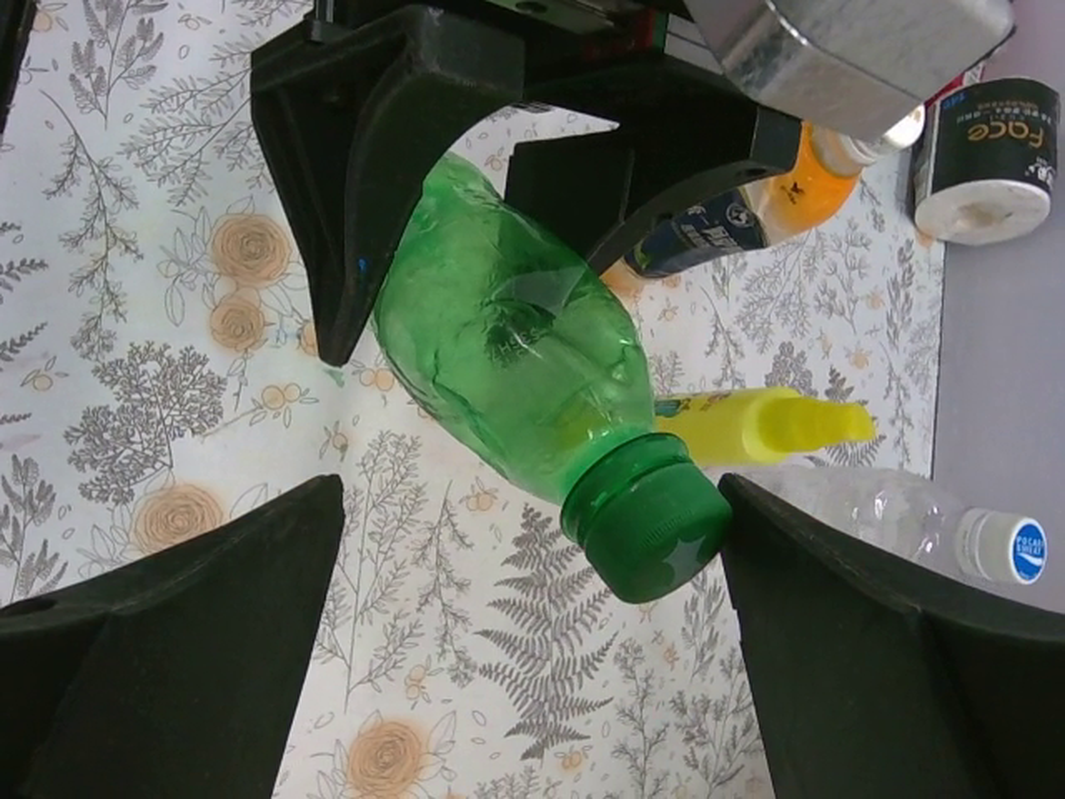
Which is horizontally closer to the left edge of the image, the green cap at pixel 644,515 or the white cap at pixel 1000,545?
the green cap
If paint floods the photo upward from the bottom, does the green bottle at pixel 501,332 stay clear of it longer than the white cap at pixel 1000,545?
yes
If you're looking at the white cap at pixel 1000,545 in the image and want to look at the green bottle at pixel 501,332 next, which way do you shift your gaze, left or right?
left
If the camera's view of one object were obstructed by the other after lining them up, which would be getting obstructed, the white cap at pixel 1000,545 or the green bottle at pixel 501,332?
the white cap
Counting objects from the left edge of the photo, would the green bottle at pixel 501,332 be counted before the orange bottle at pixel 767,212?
yes
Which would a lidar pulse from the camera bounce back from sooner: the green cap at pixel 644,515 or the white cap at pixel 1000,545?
the green cap
